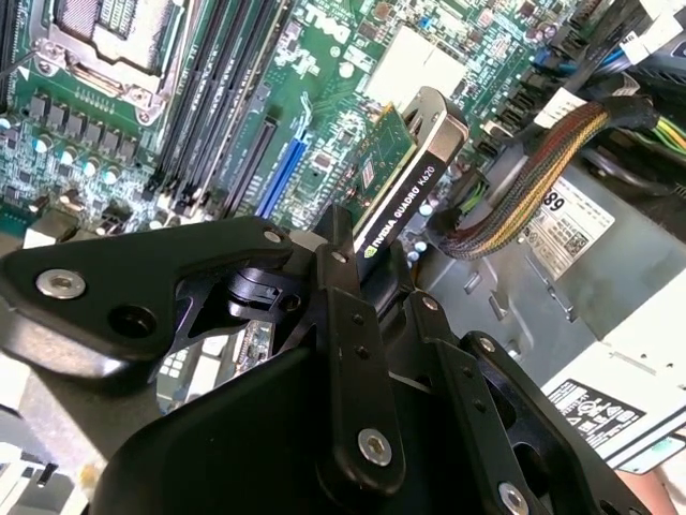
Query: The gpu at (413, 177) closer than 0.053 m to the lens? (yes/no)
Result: No.
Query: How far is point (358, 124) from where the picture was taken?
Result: About 0.260 m from the camera.
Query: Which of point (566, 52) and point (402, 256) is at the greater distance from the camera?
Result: Point (566, 52) is the more distant one.
